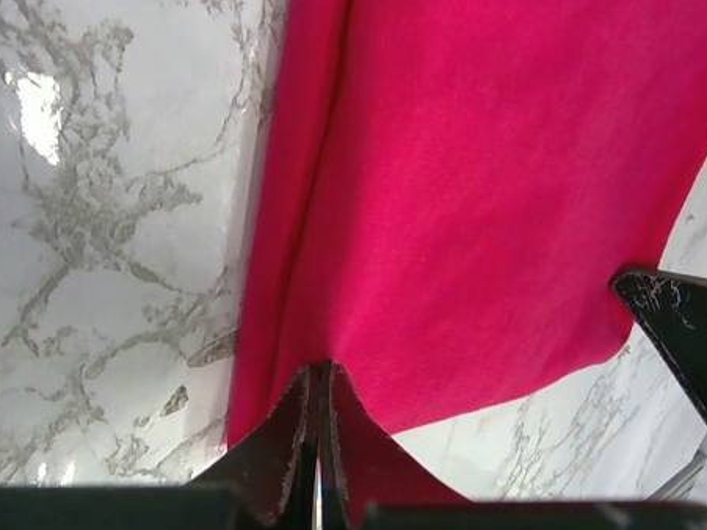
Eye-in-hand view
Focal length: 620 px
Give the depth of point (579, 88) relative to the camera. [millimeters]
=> 198
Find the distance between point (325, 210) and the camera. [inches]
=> 5.7
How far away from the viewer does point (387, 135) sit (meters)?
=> 0.146
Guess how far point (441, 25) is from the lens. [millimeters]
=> 145
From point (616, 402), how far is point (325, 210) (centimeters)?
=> 32.2
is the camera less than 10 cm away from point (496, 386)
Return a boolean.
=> False
